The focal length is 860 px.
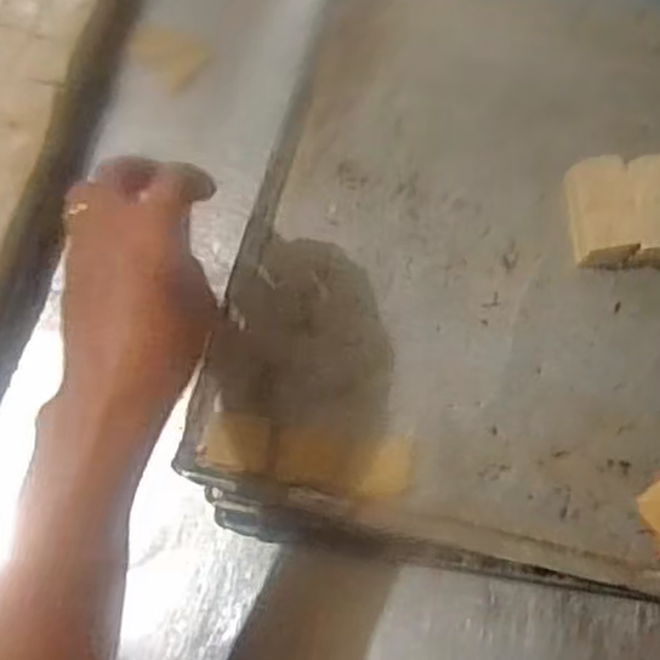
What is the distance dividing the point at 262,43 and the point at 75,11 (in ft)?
0.388

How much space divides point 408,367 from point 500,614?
0.481 feet

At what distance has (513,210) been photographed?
0.499m

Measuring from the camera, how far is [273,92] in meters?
0.602

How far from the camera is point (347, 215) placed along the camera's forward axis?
20.32 inches

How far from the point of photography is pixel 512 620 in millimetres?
451

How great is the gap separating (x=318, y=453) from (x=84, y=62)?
0.995 feet

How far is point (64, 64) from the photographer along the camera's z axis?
1.954 feet

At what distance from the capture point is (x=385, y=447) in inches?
18.50

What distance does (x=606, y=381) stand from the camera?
0.457 m

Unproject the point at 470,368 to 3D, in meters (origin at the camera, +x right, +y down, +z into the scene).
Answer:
(0.079, 0.021, 0.474)

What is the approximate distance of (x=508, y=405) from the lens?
46.3 cm

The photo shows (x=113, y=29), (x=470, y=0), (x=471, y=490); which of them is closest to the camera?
(x=471, y=490)

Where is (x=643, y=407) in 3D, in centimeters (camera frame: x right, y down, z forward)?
(17.2, 4.2, 44.9)

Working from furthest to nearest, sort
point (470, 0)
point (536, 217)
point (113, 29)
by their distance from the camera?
point (113, 29)
point (470, 0)
point (536, 217)

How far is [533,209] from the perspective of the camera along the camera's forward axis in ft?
1.628

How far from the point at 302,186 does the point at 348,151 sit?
3.6 centimetres

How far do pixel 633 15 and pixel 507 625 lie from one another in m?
0.371

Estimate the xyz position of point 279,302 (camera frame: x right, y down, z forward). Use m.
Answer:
(-0.027, -0.015, 0.508)

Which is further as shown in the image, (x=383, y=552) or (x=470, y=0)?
(x=470, y=0)

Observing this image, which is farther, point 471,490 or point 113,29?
point 113,29

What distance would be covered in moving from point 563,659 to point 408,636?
8.6 cm

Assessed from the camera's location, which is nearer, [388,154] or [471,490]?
[471,490]
